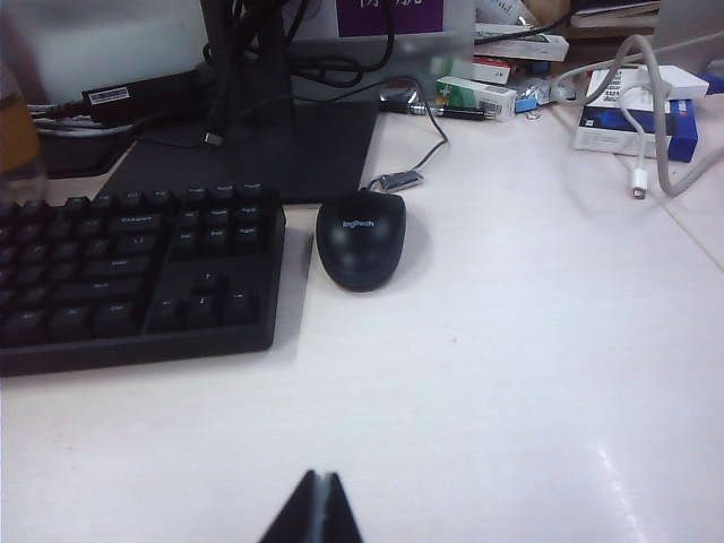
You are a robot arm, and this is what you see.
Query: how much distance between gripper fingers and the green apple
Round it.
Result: I can't see the green apple here.
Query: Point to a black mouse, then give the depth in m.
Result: (362, 236), 0.33 m
